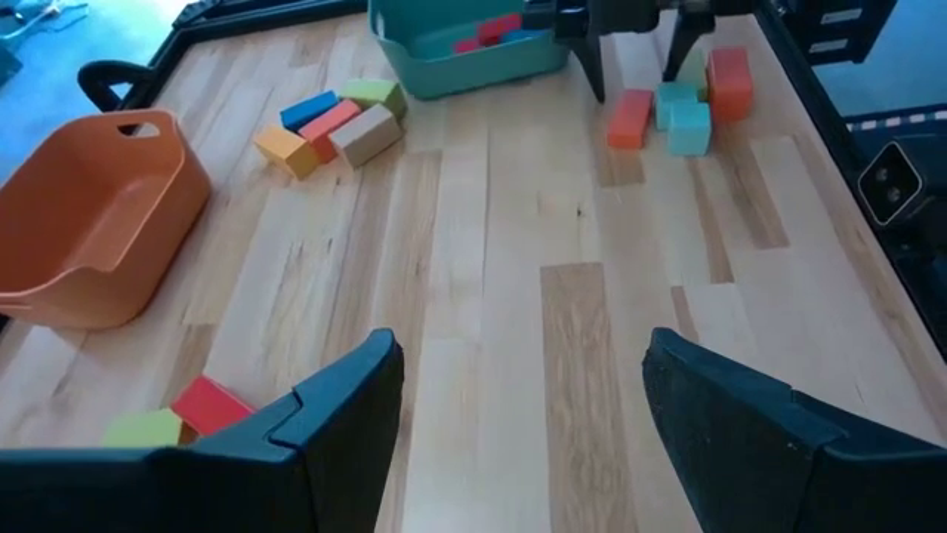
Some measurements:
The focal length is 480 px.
<question>Which way should the wrist shift in the image, right or left, to go from hovering above the blue cube located at <675, 91> to hovering above the tan block located at <370, 133>? Format: JSON</question>
<answer>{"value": "left"}</answer>
<question>To pan the camera from the blue cube located at <675, 91> toward the tan block located at <370, 133>, which way should it turn, right or left? Format: JSON</question>
<answer>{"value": "left"}</answer>
